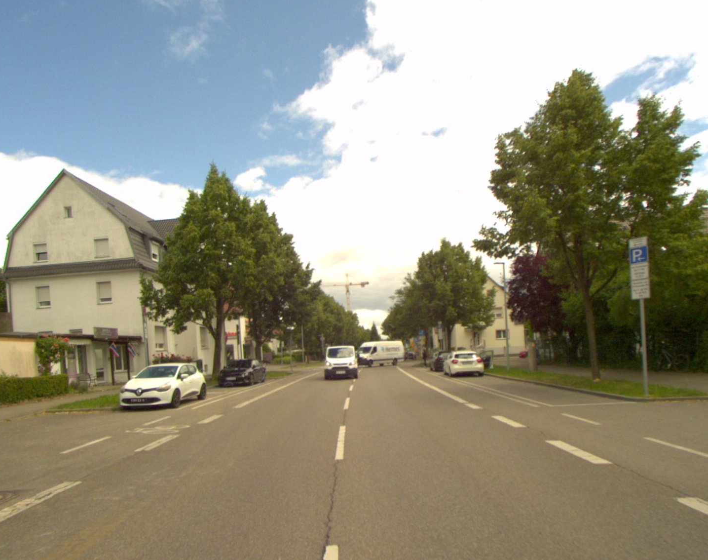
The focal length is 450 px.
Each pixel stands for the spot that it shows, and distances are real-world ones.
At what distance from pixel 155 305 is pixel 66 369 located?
541 centimetres

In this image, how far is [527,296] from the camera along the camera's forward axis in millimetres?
28619

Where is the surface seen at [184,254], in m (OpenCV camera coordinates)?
(-9.63, -1.32, 25.81)

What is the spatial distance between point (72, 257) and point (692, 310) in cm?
3478

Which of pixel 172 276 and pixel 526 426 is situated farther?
pixel 172 276

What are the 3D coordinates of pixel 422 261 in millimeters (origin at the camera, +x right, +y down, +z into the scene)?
(6362, -1554, 43479)

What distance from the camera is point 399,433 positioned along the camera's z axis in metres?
8.65

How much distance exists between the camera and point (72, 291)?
29.3 m

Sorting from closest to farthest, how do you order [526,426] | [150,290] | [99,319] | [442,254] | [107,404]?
1. [526,426]
2. [107,404]
3. [150,290]
4. [99,319]
5. [442,254]

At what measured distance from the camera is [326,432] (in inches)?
356

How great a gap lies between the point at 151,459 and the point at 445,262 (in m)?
36.9

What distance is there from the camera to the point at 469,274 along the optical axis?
4270cm

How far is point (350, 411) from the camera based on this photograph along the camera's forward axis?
1210 centimetres

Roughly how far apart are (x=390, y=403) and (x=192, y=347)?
2344 centimetres

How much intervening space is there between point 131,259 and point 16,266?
8057 mm

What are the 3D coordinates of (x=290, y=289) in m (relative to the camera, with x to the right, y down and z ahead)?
(-5.63, 0.93, 39.82)

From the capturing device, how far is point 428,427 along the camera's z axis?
916 centimetres

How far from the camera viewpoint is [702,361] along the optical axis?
15820 mm

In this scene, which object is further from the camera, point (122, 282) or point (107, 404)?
point (122, 282)

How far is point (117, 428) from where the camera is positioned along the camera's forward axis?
419 inches

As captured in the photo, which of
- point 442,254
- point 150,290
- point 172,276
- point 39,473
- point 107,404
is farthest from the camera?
point 442,254

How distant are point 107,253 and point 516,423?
28.6 m

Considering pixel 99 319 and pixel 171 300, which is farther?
pixel 99 319
